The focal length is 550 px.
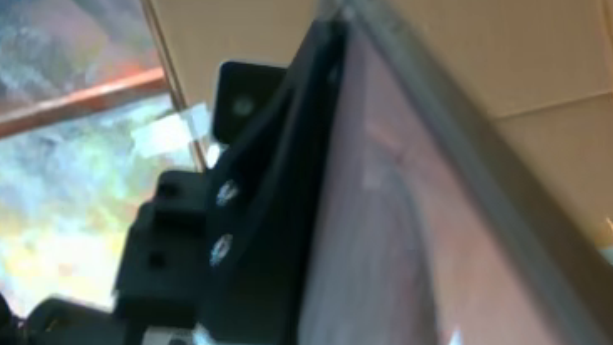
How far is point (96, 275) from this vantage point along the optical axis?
0.93 metres

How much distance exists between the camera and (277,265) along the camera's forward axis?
137 millimetres

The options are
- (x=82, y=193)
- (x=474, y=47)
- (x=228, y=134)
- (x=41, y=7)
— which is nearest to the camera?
(x=228, y=134)

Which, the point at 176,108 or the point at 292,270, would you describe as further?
the point at 176,108

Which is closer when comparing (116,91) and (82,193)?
(116,91)

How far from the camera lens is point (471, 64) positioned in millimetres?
736

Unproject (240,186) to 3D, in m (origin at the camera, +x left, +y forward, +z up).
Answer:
(0.019, 0.153, -0.004)

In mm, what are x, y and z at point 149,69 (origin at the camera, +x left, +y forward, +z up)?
(238, 799, 156)

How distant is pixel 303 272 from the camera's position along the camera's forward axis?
0.14 metres

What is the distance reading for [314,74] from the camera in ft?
0.44

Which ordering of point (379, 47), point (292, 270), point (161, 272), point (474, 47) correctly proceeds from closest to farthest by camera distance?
point (379, 47) < point (292, 270) < point (161, 272) < point (474, 47)

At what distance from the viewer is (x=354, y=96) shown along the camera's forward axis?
12.1cm

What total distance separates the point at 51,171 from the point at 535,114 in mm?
745

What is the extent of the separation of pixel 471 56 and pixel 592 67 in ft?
0.49

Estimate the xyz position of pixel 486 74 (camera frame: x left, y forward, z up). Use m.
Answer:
(-0.240, 0.737, 0.133)

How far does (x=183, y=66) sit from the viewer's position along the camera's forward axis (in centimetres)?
78.9

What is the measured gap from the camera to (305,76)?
0.14 m

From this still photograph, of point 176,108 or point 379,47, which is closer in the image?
point 379,47

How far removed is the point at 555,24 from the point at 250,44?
0.40 meters

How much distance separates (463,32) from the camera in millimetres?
723

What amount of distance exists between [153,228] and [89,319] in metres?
0.07

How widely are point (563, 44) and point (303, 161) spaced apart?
683 mm

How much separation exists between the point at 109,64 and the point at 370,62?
2.538ft
